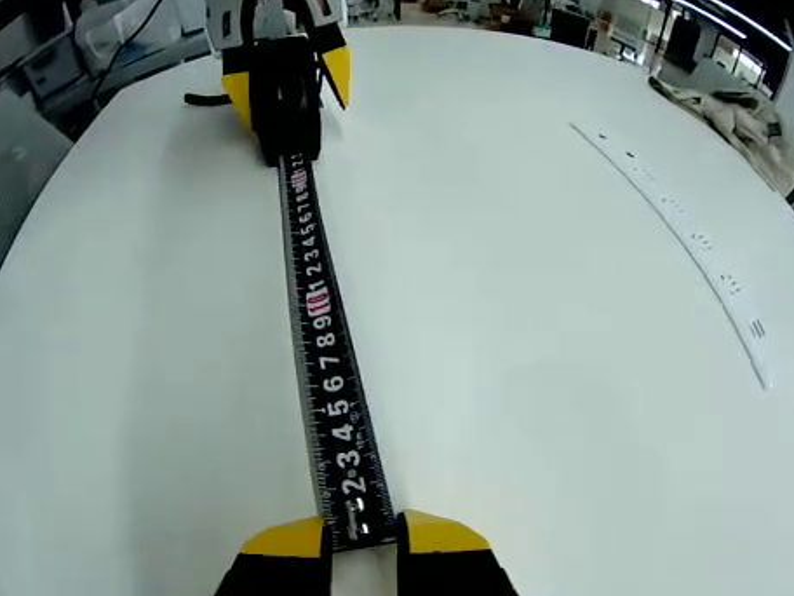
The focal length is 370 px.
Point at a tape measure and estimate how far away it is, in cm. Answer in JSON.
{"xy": [347, 469], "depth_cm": 12.1}
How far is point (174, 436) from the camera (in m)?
0.14
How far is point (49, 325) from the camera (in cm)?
17.7
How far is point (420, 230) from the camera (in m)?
0.20
